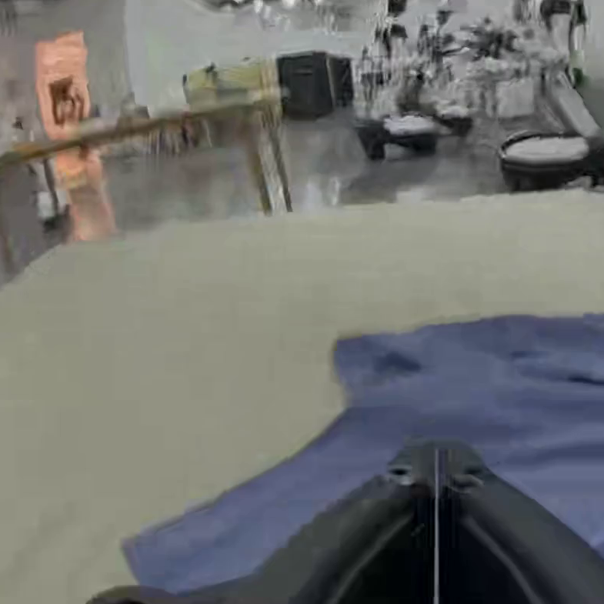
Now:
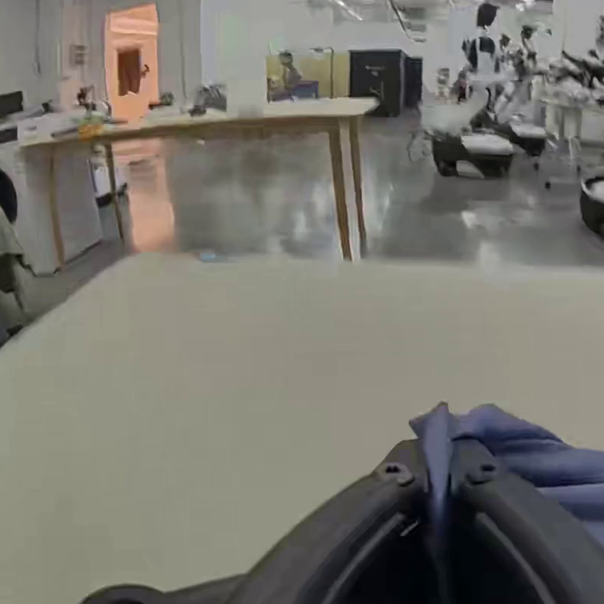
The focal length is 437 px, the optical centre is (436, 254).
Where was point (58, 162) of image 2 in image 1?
[2, 189]
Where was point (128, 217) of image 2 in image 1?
[74, 238]
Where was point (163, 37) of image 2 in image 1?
[92, 63]
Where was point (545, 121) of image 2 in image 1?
[470, 101]
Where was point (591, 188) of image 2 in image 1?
[507, 150]
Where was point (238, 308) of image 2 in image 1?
[157, 259]
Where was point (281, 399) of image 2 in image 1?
[182, 308]
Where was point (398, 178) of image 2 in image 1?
[331, 170]
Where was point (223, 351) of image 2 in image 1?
[141, 287]
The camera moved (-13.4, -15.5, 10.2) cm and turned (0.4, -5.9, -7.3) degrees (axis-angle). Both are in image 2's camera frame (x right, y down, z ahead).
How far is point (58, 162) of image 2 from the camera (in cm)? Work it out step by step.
Same point in image 1: (2, 189)
Lens distortion: too large to triangulate
Estimated depth ≈ 172.8 cm
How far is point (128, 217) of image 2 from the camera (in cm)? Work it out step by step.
Same point in image 1: (74, 238)
Lens distortion: too large to triangulate
Estimated depth ≈ 279.1 cm
